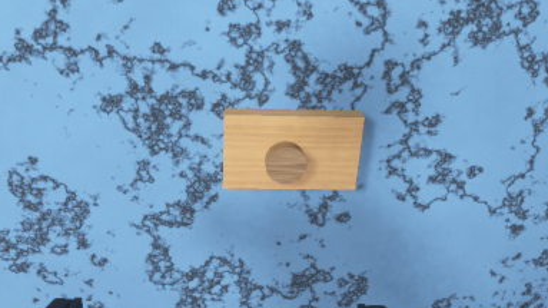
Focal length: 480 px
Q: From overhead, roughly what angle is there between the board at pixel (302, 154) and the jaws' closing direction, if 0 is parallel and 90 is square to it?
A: 2 degrees
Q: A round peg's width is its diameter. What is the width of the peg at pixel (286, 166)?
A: 22 mm
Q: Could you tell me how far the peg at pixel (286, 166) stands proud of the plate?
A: 8 mm
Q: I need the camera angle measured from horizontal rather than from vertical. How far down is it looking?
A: 64 degrees
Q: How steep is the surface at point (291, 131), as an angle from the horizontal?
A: 0 degrees
